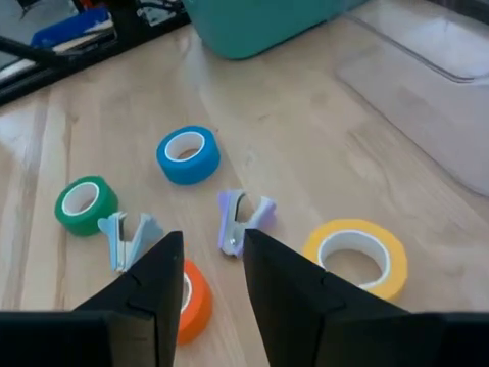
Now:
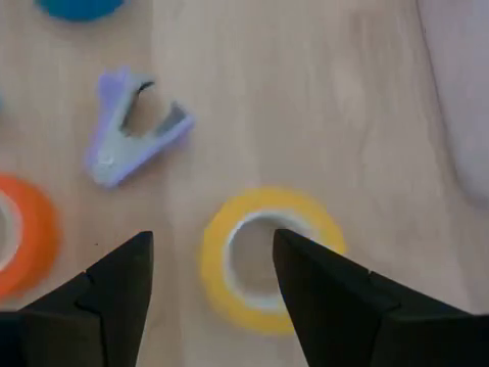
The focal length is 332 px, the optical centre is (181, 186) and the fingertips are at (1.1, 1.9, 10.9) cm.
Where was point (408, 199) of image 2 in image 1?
[441, 210]
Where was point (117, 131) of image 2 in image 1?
[234, 221]
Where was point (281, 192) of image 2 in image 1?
[340, 220]
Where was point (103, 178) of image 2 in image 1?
[231, 250]
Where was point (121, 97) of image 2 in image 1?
[231, 204]
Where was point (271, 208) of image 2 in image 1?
[337, 230]
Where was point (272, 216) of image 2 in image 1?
[341, 236]
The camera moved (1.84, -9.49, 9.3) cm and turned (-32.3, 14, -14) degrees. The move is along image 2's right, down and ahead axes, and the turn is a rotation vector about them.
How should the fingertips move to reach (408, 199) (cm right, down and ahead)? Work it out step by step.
Same point in image 1: (441, 210)
Lens distortion: small
With the camera's turn undone = (441, 210) rotated by (32.3, -14, 14) degrees = (351, 73)
Shift in y = 73 - 199 = -126 px
Pixels from centre = 73 - 186 = -113 px
Depth = (focal length * move down - pixels from centre * move ahead) / shift = (332 * (-9.49) - (-113) * 9.3) / (-126) = (-3150.68 - (-1050.9)) / (-126) = -2099.78 / (-126) = 16.7 cm
Right of the camera = (x - centre x) * depth / focal length = (408 - 181) * 16.7 / 332 = 11.4 cm
Down from the camera = (y - centre y) * depth / focal length = (199 - 186) * 16.7 / 332 = 0.7 cm
Offset = (right, down, depth) - fingertips = (11.4, 0.7, 16.7) - (1.1, 1.9, 10.9) = (10.3, -1.2, 5.8) cm
Between the fingers? no
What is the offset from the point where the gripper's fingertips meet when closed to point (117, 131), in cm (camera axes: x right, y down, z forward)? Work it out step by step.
Same point in image 1: (234, 221)
Lens distortion: small
With the camera's turn undone = (234, 221) rotated by (32.3, -14, 14) degrees = (166, 27)
Shift in y = 27 - 131 = -104 px
Pixels from centre = 27 - 186 = -159 px
Depth = (focal length * move down - pixels from centre * move ahead) / shift = (332 * (-9.49) - (-159) * 9.3) / (-104) = (-3150.68 - (-1478.7)) / (-104) = -1671.98 / (-104) = 16.1 cm
Right of the camera = (x - centre x) * depth / focal length = (117 - 181) * 16.1 / 332 = -3.1 cm
Down from the camera = (y - centre y) * depth / focal length = (131 - 186) * 16.1 / 332 = -2.7 cm
Offset = (right, down, depth) - fingertips = (-3.1, -2.7, 16.1) - (1.1, 1.9, 10.9) = (-4.2, -4.6, 5.2) cm
Between the fingers? no
